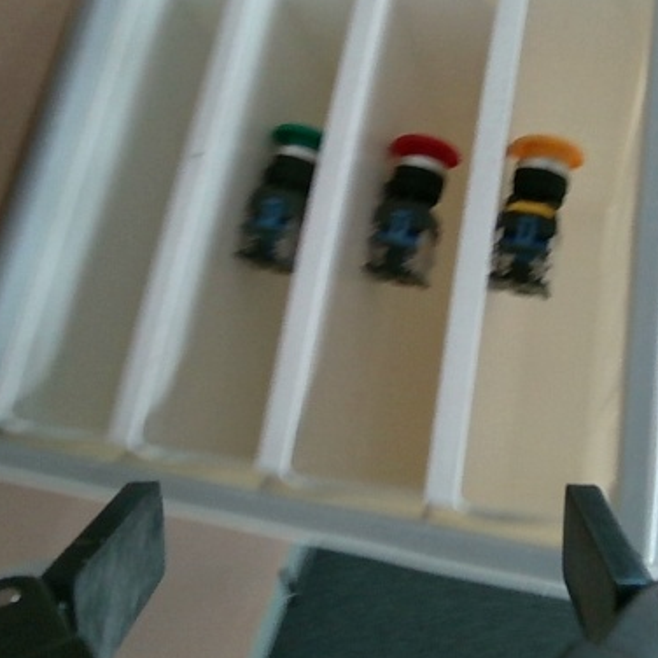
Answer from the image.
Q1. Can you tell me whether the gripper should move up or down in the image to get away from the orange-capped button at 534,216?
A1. down

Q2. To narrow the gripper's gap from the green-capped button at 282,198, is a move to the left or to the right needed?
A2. left

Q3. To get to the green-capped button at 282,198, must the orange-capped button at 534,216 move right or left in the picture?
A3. left

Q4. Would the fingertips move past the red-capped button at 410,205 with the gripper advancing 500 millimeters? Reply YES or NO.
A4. YES

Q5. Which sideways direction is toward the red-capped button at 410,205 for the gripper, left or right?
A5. right

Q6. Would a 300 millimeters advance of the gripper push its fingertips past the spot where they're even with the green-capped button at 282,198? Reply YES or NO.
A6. YES

